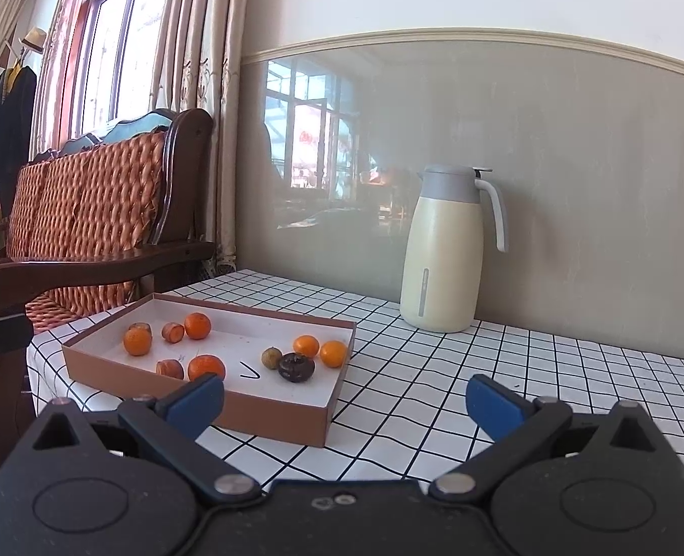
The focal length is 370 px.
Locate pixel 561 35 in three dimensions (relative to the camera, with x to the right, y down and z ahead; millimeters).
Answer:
(425, -477, 526)

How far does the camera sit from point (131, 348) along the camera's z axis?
446mm

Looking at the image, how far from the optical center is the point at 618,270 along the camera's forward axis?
0.571m

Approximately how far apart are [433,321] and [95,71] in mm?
2300

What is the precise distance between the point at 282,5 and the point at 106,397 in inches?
39.20

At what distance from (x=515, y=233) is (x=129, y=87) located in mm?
1650

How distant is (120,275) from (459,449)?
0.691 metres

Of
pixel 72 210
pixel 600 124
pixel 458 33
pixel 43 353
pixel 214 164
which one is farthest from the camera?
pixel 72 210

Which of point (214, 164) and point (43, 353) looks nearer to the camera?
point (43, 353)

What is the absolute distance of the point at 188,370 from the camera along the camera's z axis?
403 mm

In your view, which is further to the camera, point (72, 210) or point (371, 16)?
point (72, 210)

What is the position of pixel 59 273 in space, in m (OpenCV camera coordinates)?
(-0.517, -0.012, 0.546)

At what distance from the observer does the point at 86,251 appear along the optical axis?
94.8cm

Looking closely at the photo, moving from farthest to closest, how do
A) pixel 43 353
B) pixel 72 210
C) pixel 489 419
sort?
1. pixel 72 210
2. pixel 43 353
3. pixel 489 419

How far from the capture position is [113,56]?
1340mm

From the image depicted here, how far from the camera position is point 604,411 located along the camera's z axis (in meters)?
0.377

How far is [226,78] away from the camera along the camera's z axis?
0.844m

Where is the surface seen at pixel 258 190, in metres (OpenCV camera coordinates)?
(-0.214, -0.224, 0.932)

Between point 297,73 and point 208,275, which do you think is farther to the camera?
point 208,275

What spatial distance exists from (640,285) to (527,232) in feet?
0.846

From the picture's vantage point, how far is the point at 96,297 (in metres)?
0.899

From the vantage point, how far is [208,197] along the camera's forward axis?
927 mm

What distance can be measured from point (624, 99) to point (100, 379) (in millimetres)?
939
